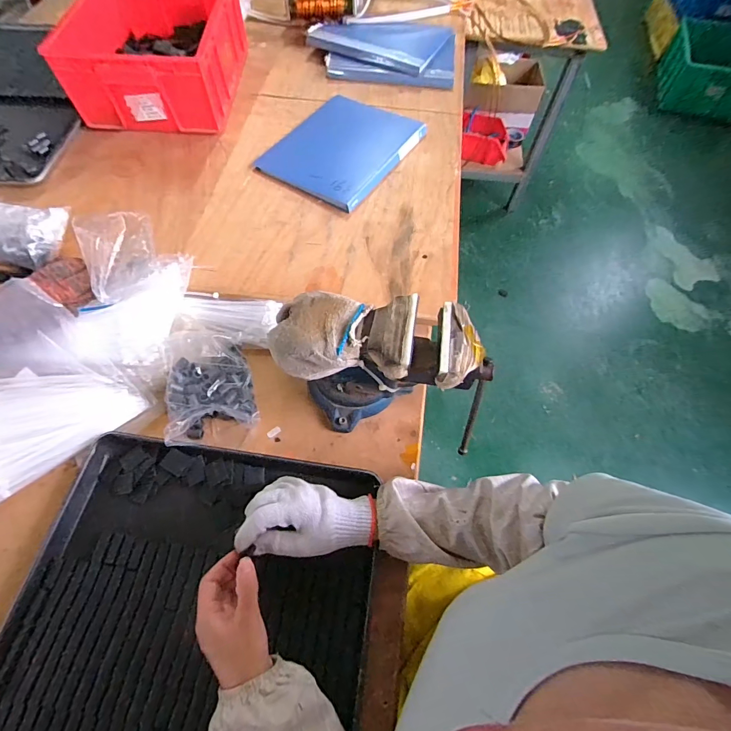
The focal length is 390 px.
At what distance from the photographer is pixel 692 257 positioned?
1546 millimetres

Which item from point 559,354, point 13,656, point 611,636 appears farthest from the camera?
point 559,354

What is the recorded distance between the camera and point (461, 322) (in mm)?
473

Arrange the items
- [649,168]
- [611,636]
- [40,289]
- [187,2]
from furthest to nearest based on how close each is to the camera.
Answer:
[649,168] > [187,2] > [40,289] > [611,636]

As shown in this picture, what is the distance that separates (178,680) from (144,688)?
0.112 feet

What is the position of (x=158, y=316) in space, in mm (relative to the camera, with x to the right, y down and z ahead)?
(-320, -77, 600)

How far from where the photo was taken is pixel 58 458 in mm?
528

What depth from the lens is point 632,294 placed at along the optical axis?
1541mm

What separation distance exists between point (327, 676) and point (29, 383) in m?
0.557

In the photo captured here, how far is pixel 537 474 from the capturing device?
125.8 centimetres

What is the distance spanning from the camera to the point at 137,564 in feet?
1.522

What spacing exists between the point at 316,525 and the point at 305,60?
111.8 cm

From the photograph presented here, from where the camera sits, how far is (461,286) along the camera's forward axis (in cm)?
161.8

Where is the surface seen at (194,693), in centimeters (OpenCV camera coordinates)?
(-18.0, 34.6, 40.8)

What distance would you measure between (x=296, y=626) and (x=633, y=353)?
144.0cm

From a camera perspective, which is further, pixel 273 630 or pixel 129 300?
pixel 129 300

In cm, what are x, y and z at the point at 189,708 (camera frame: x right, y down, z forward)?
(-18.2, 35.6, 40.2)

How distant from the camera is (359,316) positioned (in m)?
0.489

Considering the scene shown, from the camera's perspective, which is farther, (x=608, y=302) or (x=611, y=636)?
(x=608, y=302)

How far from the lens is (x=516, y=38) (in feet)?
4.097

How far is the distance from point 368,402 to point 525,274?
1.328 m

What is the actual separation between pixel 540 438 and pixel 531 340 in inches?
15.10

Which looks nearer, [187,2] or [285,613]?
[285,613]
